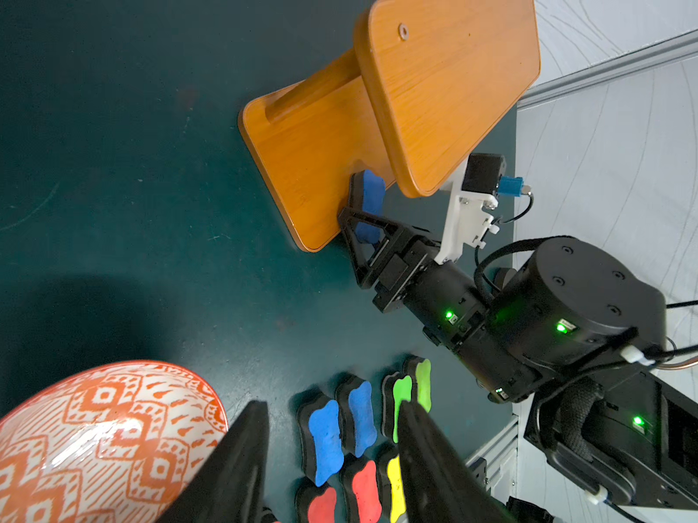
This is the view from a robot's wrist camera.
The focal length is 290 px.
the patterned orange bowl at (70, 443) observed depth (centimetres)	15.9
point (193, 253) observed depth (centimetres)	21.0
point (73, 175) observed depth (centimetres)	16.3
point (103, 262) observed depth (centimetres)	17.4
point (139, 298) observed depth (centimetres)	18.8
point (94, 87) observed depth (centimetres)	16.7
